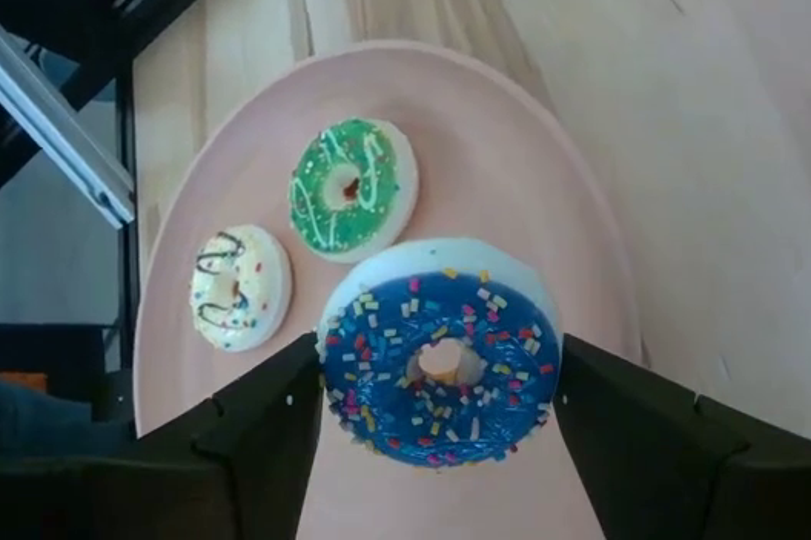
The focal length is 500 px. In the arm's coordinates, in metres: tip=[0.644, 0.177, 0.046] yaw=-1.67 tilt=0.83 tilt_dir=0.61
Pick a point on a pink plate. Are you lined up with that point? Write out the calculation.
Pink plate: pixel (570, 232)
Going straight down, the gripper lands at: (437, 352)
Offset right in the picture ≈ 0.024 m
Offset up in the picture ≈ 0.030 m
Picture right, in the arm's axes = (cos(yaw), sin(yaw)) = (cos(-1.67), sin(-1.67)) = (-0.099, -0.995)
Picture up, in the arm's axes = (-sin(yaw), cos(yaw)) = (0.995, -0.099)
Move = offset right * picture right + offset up * picture up = 0.024 * (-0.099, -0.995) + 0.030 * (0.995, -0.099) = (0.027, -0.027) m
Goal = tip + move = (0.644, 0.177) + (0.027, -0.027) = (0.671, 0.150) m
Distance to move = sqrt(0.027^2 + (-0.027)^2) = 0.038 m
Lined up (within 0.02 m)? 0.038 >= 0.02, so no
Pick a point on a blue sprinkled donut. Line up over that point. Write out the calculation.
Blue sprinkled donut: pixel (440, 352)
Going straight down, the gripper lands at: (437, 352)
Offset right in the picture ≈ 0.006 m
Offset up in the picture ≈ 0.000 m
Picture right, in the arm's axes = (cos(yaw), sin(yaw)) = (cos(-1.67), sin(-1.67)) = (-0.099, -0.995)
Picture up, in the arm's axes = (-sin(yaw), cos(yaw)) = (0.995, -0.099)
Move = offset right * picture right + offset up * picture up = 0.006 * (-0.099, -0.995) + 0.000 * (0.995, -0.099) = (-0.001, -0.006) m
Goal = tip + move = (0.644, 0.177) + (-0.001, -0.006) = (0.643, 0.171) m
Distance to move = sqrt((-0.001)^2 + (-0.006)^2) = 0.006 m
Lined up before moving (within 0.02 m)? 0.006 < 0.02, so yes
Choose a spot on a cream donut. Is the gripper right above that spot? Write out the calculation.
Cream donut: pixel (237, 287)
Going straight down, the gripper lands at: (437, 352)
Offset right in the picture ≈ -0.097 m
Offset up in the picture ≈ 0.029 m
Picture right, in the arm's axes = (cos(yaw), sin(yaw)) = (cos(-1.67), sin(-1.67)) = (-0.099, -0.995)
Picture up, in the arm's axes = (-sin(yaw), cos(yaw)) = (0.995, -0.099)
Move = offset right * picture right + offset up * picture up = -0.097 * (-0.099, -0.995) + 0.029 * (0.995, -0.099) = (0.038, 0.094) m
Goal = tip + move = (0.644, 0.177) + (0.038, 0.094) = (0.682, 0.271) m
Distance to move = sqrt(0.038^2 + 0.094^2) = 0.101 m
Lined up (within 0.02 m)? 0.101 >= 0.02, so no
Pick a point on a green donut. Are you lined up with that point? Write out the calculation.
Green donut: pixel (354, 187)
Going straight down, the gripper lands at: (437, 352)
Offset right in the picture ≈ -0.043 m
Offset up in the picture ≈ 0.056 m
Picture right, in the arm's axes = (cos(yaw), sin(yaw)) = (cos(-1.67), sin(-1.67)) = (-0.099, -0.995)
Picture up, in the arm's axes = (-sin(yaw), cos(yaw)) = (0.995, -0.099)
Move = offset right * picture right + offset up * picture up = -0.043 * (-0.099, -0.995) + 0.056 * (0.995, -0.099) = (0.060, 0.037) m
Goal = tip + move = (0.644, 0.177) + (0.060, 0.037) = (0.704, 0.214) m
Distance to move = sqrt(0.060^2 + 0.037^2) = 0.070 m
Lined up (within 0.02 m)? 0.070 >= 0.02, so no
